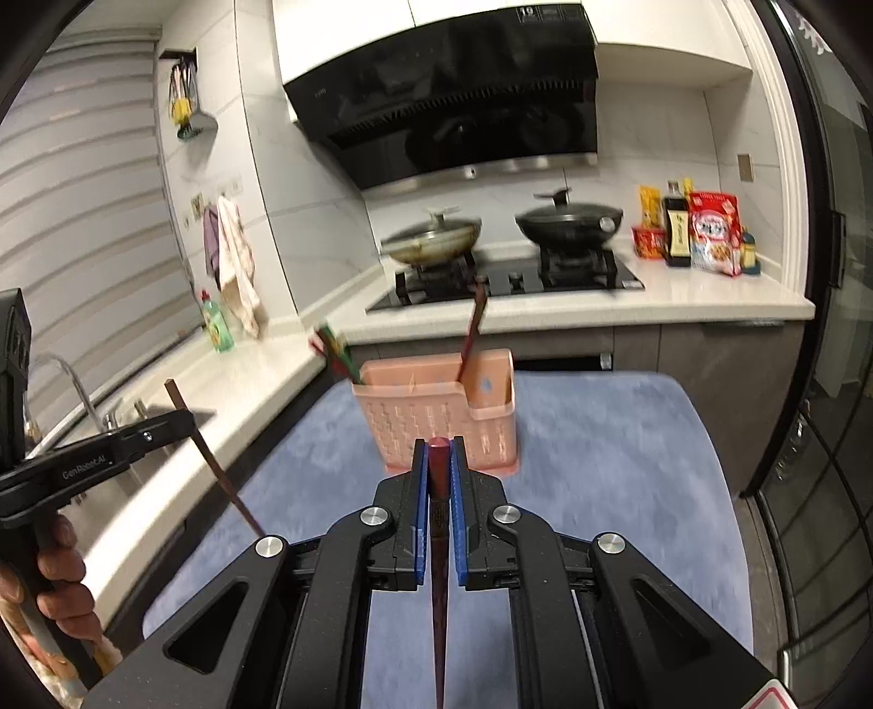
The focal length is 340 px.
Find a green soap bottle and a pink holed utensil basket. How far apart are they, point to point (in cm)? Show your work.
Green soap bottle: at (216, 328), depth ≈ 95.8 cm
Pink holed utensil basket: at (410, 397), depth ≈ 37.4 cm
Difference in the image plane ≈ 73.4 cm
Depth difference = 95.8 - 37.4 = 58.4 cm
Total distance = sqrt(difference in the image plane^2 + depth difference^2) = sqrt(73.4^2 + 58.4^2) = 93.8 cm
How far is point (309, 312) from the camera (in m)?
0.935
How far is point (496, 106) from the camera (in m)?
0.809
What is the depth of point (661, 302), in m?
0.628
